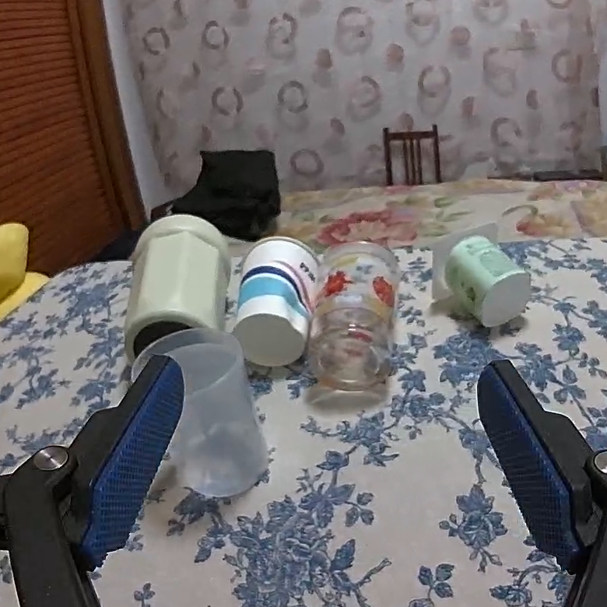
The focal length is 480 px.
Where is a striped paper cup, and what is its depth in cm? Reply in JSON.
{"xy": [275, 300], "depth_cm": 32.8}
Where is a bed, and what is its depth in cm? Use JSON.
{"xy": [421, 536], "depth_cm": 19.6}
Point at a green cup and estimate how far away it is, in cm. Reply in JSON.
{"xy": [484, 281], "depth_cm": 33.0}
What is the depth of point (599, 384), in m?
0.264
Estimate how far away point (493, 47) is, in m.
1.912
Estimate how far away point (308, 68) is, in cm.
208.6
